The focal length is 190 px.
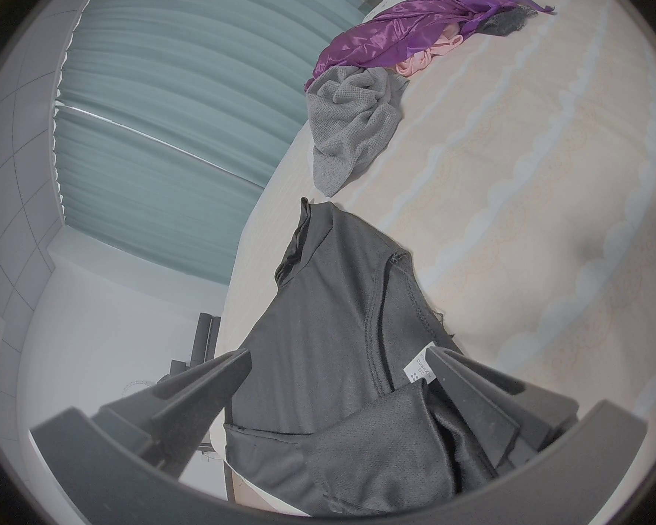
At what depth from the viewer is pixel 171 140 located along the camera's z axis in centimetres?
108.0

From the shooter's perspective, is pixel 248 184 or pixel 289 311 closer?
pixel 289 311

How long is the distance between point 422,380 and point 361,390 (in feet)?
0.192

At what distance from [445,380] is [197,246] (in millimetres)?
2425

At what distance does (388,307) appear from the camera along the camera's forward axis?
0.495 ft

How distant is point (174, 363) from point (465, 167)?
8.384 ft

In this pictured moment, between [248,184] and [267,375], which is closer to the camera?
[267,375]

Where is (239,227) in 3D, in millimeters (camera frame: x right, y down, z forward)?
(-890, -350, 1819)

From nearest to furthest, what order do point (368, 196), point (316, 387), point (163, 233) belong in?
point (316, 387) < point (368, 196) < point (163, 233)

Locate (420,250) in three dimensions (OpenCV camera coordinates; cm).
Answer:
(7.5, -0.9, 14.6)

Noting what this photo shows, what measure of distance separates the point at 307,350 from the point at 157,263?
2749mm

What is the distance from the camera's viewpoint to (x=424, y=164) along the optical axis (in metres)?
0.163

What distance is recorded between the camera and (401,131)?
20.7 centimetres

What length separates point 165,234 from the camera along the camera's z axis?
171.0 cm

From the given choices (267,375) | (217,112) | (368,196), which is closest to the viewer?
(368,196)

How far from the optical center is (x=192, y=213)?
1.613m

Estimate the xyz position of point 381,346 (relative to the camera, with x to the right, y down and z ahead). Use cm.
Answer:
(4.2, 6.7, 14.1)

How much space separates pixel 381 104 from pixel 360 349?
0.975 ft

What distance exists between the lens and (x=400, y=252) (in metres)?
0.153

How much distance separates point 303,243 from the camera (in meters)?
0.334

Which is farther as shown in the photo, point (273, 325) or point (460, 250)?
point (273, 325)

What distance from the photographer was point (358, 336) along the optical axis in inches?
6.46

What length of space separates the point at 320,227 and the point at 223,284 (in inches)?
104.37
